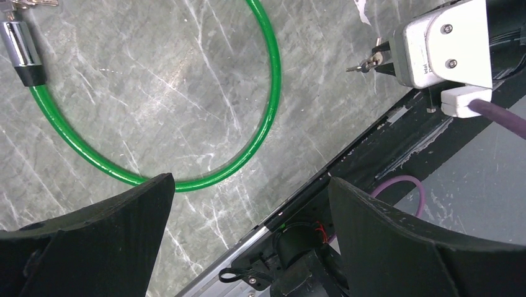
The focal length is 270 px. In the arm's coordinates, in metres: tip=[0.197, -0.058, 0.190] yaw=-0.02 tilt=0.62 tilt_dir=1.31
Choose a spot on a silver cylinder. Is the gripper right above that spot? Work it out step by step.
Silver cylinder: at (15, 34)
Going straight down, the gripper lands at: (232, 121)
Error right in the image ≈ -0.200 m
Error up in the image ≈ 0.091 m
Image right, in the arm's axes = (cos(yaw), sin(yaw)) = (cos(-0.02), sin(-0.02)) = (1.000, -0.020)
Image up, in the arm's axes = (-sin(yaw), cos(yaw)) = (0.020, 1.000)
Move = error right × image right + error up × image up = -0.200 × (1.000, -0.020) + 0.091 × (0.020, 1.000) = (-0.198, 0.095) m
New position = tip + move = (0.197, -0.058) + (-0.198, 0.095) = (-0.001, 0.037) m
Distance to move = √((-0.198)² + 0.095²) = 0.220 m
Lined up (within 0.02 m)? 0.220 ≥ 0.02, so no
